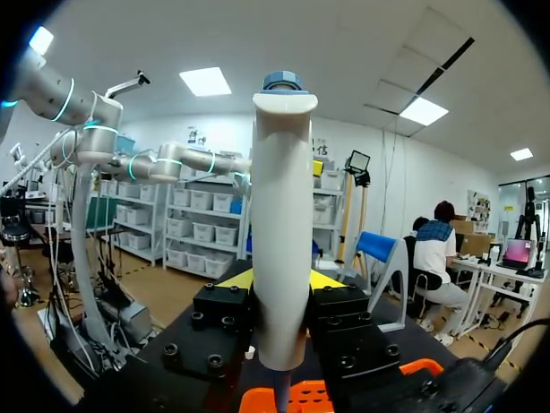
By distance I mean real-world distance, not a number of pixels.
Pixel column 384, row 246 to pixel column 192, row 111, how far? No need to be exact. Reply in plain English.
Going straight from pixel column 384, row 246 to pixel column 192, row 111 covers 3.6 metres.
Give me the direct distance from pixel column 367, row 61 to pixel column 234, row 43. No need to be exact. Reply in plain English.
The real-world distance between pixel column 367, row 61 and pixel column 234, row 43 is approximately 1.4 metres.
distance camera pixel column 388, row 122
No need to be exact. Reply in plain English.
The distance from the camera to pixel column 388, row 122 is 2.4 metres.
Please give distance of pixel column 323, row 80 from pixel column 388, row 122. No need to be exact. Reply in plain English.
From pixel column 323, row 80 to pixel column 388, row 122 it is 1.4 metres.
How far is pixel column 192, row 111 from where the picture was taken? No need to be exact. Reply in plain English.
Pixel column 192, row 111 lies at roughly 2.9 metres from the camera.
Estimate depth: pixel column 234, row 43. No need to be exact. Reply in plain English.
Pixel column 234, row 43 is at a depth of 1.4 metres.
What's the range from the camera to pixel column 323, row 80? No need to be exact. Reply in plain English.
The camera sees pixel column 323, row 80 at a depth of 1.8 metres.
